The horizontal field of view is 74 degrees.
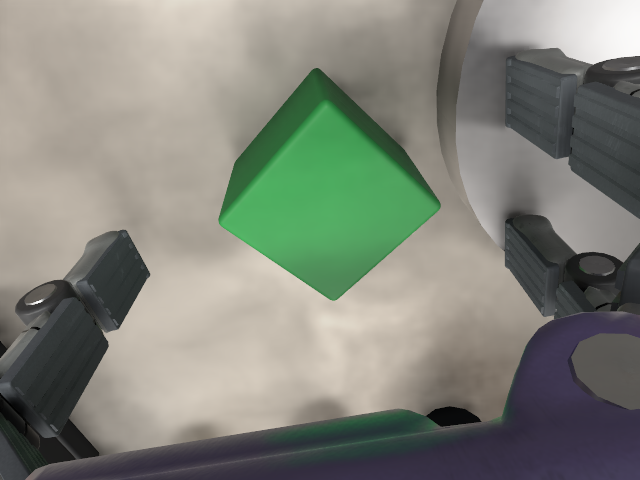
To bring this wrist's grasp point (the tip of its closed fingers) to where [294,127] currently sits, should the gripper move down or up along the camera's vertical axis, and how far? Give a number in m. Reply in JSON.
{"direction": "up", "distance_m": 0.020}

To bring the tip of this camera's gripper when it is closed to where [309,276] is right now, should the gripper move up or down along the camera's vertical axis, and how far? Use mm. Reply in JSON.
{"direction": "down", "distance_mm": 20}

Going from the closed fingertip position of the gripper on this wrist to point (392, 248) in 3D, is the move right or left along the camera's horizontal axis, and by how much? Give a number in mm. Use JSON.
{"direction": "right", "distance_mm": 23}

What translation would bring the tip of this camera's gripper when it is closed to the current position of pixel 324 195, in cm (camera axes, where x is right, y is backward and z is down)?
(0.3, 3.4, -0.3)

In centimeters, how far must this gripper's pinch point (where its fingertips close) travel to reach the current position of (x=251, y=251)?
4.0

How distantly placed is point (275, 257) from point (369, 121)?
5.2 cm

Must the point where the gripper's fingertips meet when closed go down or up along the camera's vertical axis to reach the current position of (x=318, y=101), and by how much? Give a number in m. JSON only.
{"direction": "up", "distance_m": 0.025}

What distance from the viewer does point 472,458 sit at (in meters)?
0.03

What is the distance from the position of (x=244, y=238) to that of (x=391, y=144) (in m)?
0.05

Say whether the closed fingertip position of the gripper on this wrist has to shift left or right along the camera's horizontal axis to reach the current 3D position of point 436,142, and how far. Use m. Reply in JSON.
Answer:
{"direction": "right", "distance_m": 0.044}

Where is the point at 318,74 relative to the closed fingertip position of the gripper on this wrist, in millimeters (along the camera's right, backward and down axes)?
(2, 19, -41)

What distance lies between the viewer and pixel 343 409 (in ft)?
0.76

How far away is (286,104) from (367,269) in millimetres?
59

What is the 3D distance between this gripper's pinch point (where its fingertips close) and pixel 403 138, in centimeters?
4.3

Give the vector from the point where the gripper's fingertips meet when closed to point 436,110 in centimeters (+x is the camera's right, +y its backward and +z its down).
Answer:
(4.3, -0.2, -3.6)

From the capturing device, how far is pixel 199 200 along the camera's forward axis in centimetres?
16.1

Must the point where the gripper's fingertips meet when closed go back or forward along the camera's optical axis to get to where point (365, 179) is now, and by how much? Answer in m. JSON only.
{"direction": "back", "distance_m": 0.035}

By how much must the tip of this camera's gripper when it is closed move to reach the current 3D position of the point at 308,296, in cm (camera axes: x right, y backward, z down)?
(-0.3, -4.2, 3.4)

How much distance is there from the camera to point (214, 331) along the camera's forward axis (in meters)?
0.20

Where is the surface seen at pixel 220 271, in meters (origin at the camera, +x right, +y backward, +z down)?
(-0.042, -0.178, 0.013)
